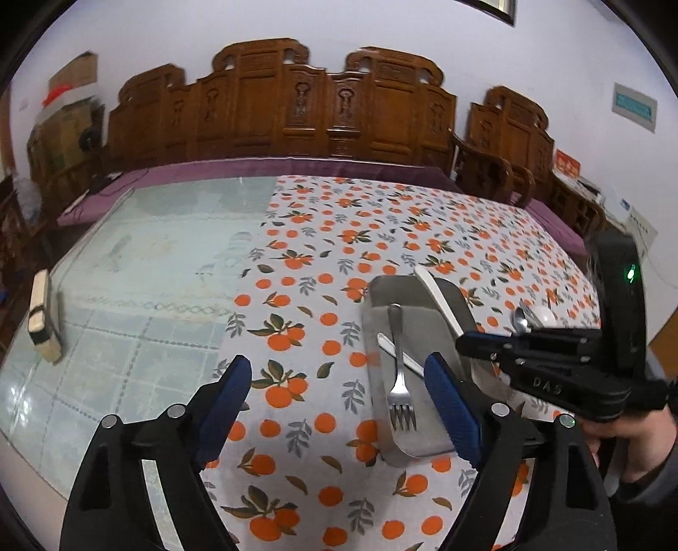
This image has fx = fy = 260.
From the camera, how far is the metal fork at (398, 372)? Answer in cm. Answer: It's roughly 26.9 cm from the lens.
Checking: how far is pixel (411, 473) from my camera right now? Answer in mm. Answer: 194 mm.
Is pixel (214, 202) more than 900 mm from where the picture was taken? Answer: no
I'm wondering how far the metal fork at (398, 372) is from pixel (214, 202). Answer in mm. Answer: It's about 536 mm.
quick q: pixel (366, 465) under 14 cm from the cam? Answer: no
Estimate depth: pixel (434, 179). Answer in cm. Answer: Close to 112.6 cm.
